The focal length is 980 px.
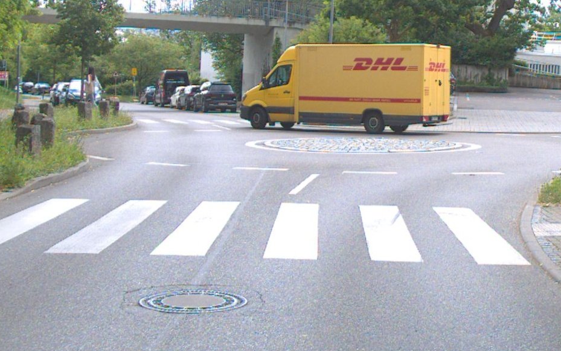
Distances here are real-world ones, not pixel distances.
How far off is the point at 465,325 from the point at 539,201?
6.96 metres

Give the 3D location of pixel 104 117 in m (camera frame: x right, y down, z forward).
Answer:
(-5.23, -1.66, 29.58)

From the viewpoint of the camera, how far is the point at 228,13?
69142mm

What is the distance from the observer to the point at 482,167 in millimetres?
18186

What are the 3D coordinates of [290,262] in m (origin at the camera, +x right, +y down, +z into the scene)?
(0.09, 0.73, 8.71)

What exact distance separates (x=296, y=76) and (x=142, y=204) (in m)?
19.5

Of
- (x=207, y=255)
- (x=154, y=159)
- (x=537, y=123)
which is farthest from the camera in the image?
(x=537, y=123)

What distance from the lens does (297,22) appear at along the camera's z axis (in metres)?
70.5

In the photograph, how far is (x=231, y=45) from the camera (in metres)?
72.9

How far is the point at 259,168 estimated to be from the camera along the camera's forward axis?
17713 mm

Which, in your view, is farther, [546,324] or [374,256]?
[374,256]

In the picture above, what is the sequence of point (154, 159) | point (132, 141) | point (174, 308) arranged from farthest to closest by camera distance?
point (132, 141) > point (154, 159) > point (174, 308)

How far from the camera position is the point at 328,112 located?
30947 millimetres

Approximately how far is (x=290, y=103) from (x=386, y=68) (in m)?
3.63

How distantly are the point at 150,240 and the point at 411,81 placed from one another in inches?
808

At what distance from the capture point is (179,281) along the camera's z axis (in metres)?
7.85

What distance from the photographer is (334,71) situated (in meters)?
30.7

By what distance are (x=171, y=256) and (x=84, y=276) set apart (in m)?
1.19

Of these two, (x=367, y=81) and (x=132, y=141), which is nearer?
(x=132, y=141)

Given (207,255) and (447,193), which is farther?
(447,193)

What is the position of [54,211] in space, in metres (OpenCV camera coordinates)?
(-2.66, 0.40, 11.87)

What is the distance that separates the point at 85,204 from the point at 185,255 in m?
3.67

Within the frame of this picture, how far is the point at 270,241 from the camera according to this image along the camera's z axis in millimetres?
9905
